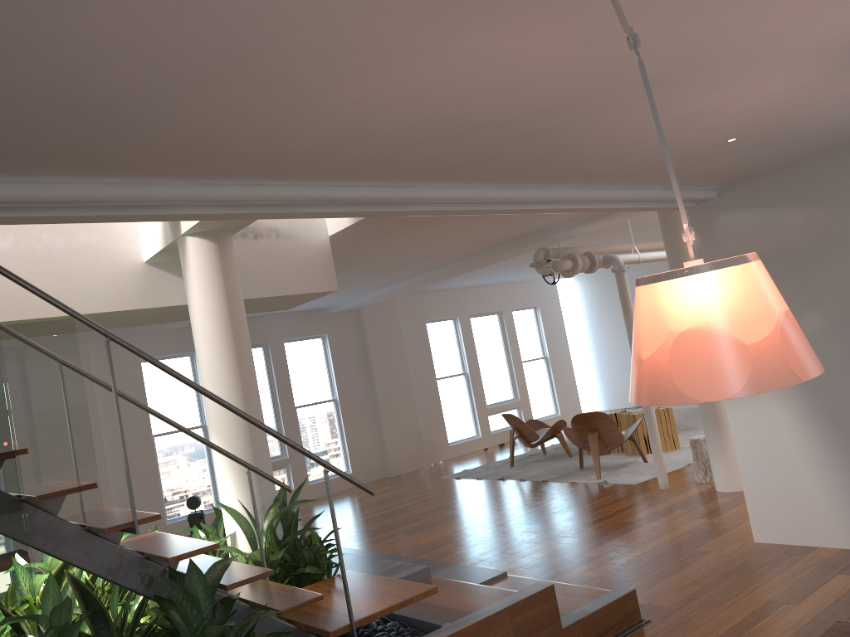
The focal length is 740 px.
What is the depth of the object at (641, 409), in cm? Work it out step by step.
Edges: (624, 410), (661, 407)
True size ≈ 46.9 cm
Apparent size = √((661 − 624)² + (410 − 407)²) = 37 px
Depth = focal length × true size / apparent size = 740 × 46.9 / 37 = 938.0 cm
